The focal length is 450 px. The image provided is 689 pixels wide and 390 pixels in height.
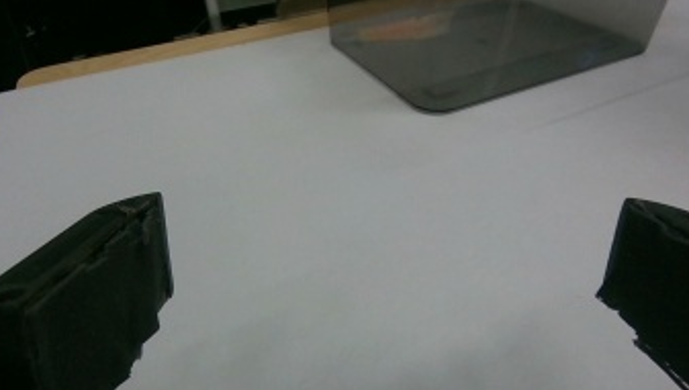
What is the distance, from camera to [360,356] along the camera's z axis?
0.547 ft

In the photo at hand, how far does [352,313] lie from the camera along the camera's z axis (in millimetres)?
181

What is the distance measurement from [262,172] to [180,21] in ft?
5.053

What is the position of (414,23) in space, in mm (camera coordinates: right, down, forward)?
(43, -105, 271)

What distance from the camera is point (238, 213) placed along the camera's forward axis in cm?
23.1

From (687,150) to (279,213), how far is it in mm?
240

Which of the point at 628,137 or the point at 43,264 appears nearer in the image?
the point at 43,264

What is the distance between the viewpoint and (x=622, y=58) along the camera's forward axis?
0.350 metres

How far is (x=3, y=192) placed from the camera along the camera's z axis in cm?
25.1

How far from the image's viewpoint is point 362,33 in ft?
1.096

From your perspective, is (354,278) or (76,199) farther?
(76,199)

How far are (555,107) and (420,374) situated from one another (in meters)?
0.220

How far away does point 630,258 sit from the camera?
84mm

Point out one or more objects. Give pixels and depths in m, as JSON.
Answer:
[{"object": "bin", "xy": [495, 43], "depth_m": 0.278}]

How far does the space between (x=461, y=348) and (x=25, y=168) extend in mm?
270

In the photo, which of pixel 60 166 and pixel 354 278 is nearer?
pixel 354 278

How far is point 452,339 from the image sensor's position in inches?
6.70

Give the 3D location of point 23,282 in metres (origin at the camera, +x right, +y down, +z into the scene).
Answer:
(-0.042, 0.012, 0.058)
